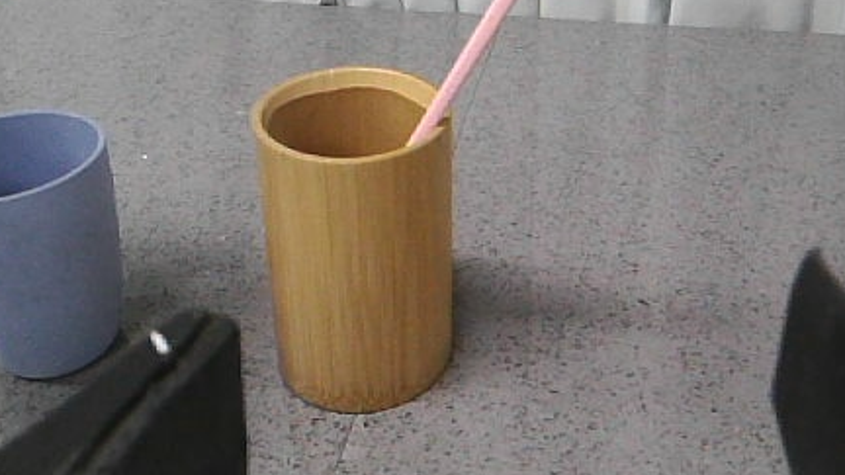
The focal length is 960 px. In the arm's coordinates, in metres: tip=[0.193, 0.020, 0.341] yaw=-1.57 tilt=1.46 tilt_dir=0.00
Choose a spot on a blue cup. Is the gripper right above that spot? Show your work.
Blue cup: at (36, 292)
Where the gripper would land: below the image
Error right in the image ≈ -0.201 m
Error up in the image ≈ 0.241 m
Image right, in the arm's axes = (cos(yaw), sin(yaw)) = (cos(-1.57), sin(-1.57)) = (0.001, -1.000)
Image up, in the arm's axes = (-sin(yaw), cos(yaw)) = (1.000, 0.001)
Move = error right · image right + error up · image up = -0.201 · (0.001, -1.000) + 0.241 · (1.000, 0.001) = (0.241, 0.201) m
Target = tip + move = (0.193, 0.020) + (0.241, 0.201) = (0.434, 0.221) m
Length of the move = √(0.241² + 0.201²) = 0.314 m
Lined up (within 0.02 m)? 0.314 ≥ 0.02, so no
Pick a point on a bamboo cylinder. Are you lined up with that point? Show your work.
Bamboo cylinder: at (358, 204)
Where the gripper would land: below the image
Error right in the image ≈ -0.058 m
Error up in the image ≈ 0.224 m
Image right, in the arm's axes = (cos(yaw), sin(yaw)) = (cos(-1.57), sin(-1.57)) = (0.001, -1.000)
Image up, in the arm's axes = (-sin(yaw), cos(yaw)) = (1.000, 0.001)
Move = error right · image right + error up · image up = -0.058 · (0.001, -1.000) + 0.224 · (1.000, 0.001) = (0.224, 0.058) m
Target = tip + move = (0.193, 0.020) + (0.224, 0.058) = (0.417, 0.078) m
Length of the move = √(0.224² + 0.058²) = 0.231 m
Lined up (within 0.02 m)? 0.231 ≥ 0.02, so no
